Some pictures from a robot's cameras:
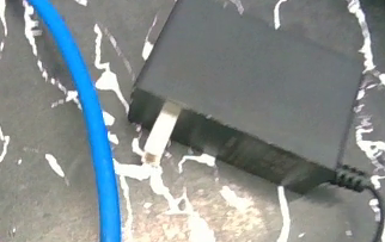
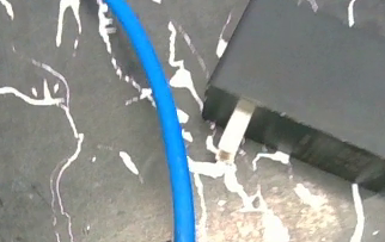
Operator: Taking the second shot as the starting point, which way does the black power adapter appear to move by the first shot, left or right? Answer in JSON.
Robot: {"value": "left"}
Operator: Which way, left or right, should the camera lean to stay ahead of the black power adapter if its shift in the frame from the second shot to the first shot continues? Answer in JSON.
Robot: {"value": "left"}
